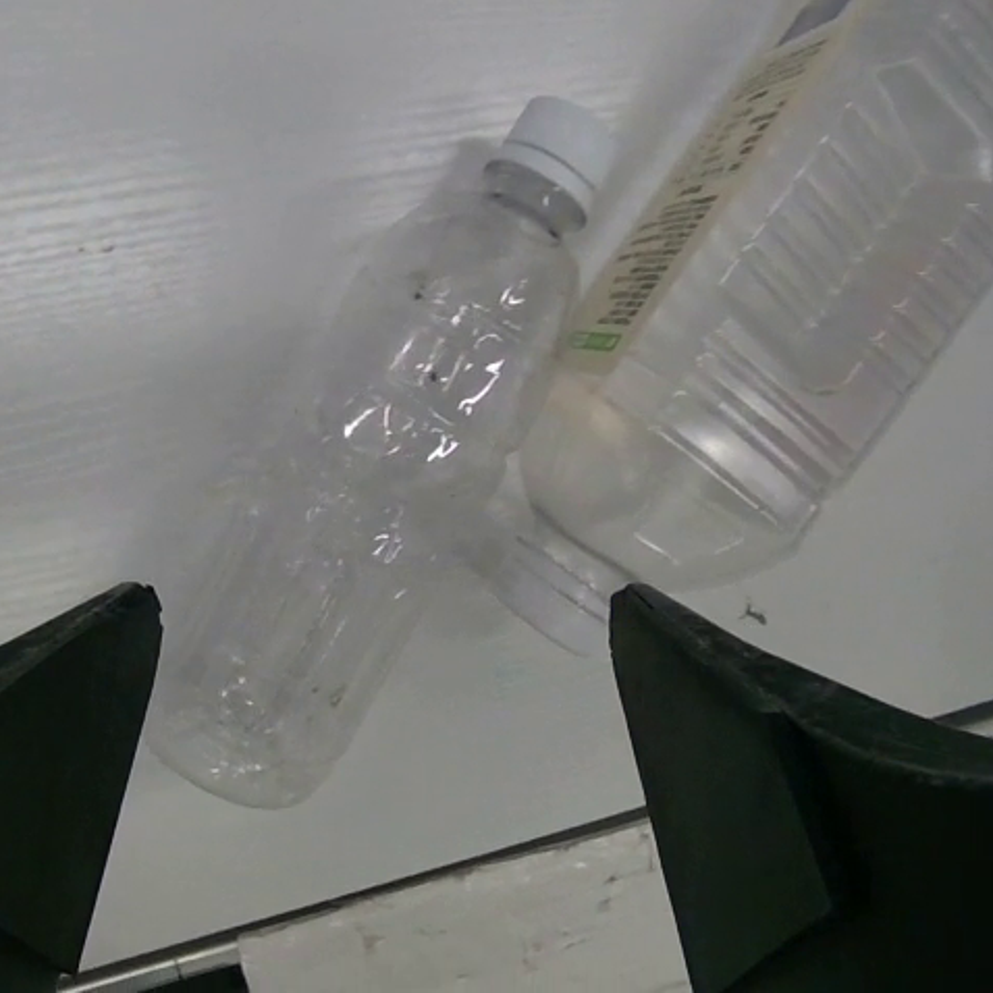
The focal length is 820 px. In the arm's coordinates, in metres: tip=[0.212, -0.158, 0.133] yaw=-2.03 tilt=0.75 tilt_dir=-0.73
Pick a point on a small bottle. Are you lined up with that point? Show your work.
Small bottle: at (370, 453)
Going straight down, the gripper lands at: (310, 497)
Error right in the image ≈ 0.018 m
Error up in the image ≈ 0.015 m
Image right, in the arm's axes = (cos(yaw), sin(yaw)) = (cos(-2.03), sin(-2.03)) = (-0.443, -0.896)
Image up, in the arm's axes = (-sin(yaw), cos(yaw)) = (0.896, -0.443)
Move = error right × image right + error up × image up = 0.018 × (-0.443, -0.896) + 0.015 × (0.896, -0.443) = (0.005, -0.023) m
Target = tip + move = (0.212, -0.158) + (0.005, -0.023) = (0.217, -0.181) m
Distance to move = √(0.005² + (-0.023)²) = 0.024 m
Lined up (within 0.02 m)? 0.024 ≥ 0.02, so no
